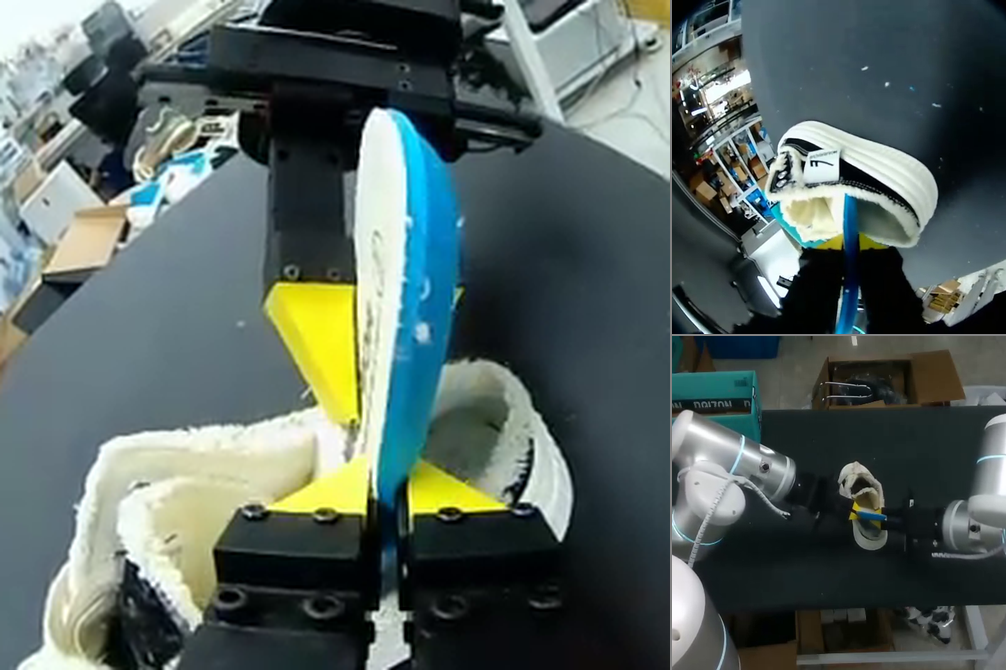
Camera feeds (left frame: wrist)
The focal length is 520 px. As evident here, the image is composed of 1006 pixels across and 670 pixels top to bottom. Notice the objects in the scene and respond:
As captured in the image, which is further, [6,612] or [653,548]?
[6,612]

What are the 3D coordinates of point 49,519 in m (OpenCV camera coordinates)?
(-0.226, 0.150, 0.350)

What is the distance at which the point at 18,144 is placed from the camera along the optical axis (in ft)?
12.757

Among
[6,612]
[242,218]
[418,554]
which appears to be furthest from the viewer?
[242,218]

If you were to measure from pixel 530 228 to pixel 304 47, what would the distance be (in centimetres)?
16.2

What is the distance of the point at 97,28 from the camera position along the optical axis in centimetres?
344.5

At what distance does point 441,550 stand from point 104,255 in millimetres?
1394

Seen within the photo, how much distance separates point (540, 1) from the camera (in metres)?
1.357

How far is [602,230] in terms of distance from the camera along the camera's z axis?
0.221 meters

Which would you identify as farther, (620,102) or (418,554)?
(620,102)

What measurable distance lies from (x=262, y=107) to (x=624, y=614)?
0.646 feet

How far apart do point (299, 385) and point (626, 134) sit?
1.484 m

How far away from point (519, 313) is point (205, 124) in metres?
1.289

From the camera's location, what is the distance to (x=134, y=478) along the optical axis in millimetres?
144

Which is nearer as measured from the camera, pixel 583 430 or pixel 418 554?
pixel 418 554

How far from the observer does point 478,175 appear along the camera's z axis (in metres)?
0.299

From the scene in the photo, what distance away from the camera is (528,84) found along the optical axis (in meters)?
1.456

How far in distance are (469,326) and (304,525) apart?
16.4 centimetres

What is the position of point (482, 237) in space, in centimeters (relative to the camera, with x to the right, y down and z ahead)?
(7.8, -5.1, 26.7)

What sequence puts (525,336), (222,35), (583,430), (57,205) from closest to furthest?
(222,35)
(583,430)
(525,336)
(57,205)

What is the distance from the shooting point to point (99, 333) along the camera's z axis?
0.499 meters

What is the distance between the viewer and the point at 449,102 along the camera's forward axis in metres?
0.146

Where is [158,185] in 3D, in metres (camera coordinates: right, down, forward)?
(-0.477, -0.383, 1.294)
